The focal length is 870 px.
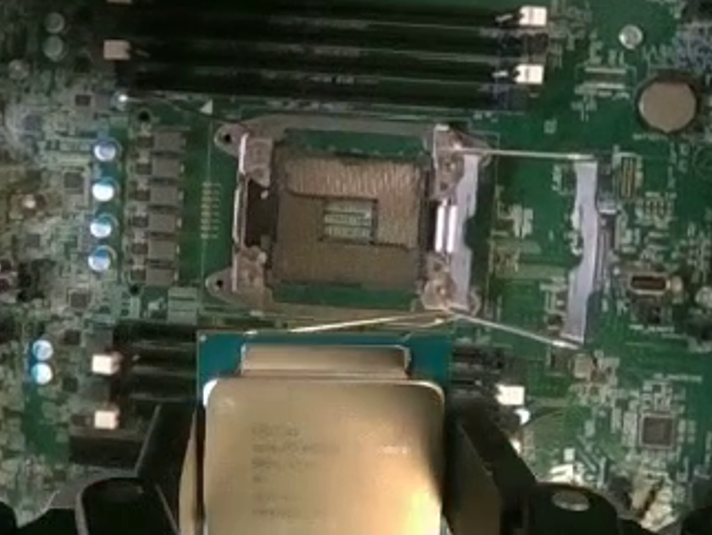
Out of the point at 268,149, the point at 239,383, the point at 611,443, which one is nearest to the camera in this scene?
the point at 239,383

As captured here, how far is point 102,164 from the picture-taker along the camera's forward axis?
324 millimetres

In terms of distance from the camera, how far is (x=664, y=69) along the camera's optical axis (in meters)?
0.330

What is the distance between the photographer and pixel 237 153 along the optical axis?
0.324m

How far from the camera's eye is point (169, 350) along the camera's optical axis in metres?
0.329

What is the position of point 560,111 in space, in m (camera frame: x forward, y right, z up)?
(0.332, 0.076, 0.059)

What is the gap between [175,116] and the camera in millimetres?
323

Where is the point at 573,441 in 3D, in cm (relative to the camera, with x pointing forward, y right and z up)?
(34.9, 8.1, -6.5)

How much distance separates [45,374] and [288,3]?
0.169 m

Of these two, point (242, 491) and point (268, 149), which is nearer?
point (242, 491)

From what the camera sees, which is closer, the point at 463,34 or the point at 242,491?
the point at 242,491

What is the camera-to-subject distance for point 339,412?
14.4 cm

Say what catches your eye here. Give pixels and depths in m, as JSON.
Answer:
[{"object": "cpu", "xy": [326, 478], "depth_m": 0.144}]

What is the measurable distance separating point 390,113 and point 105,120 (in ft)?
0.356

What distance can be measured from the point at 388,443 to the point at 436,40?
210mm

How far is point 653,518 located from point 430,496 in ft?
0.784

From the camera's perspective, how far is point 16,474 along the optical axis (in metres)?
0.340

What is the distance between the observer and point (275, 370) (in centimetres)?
14.8
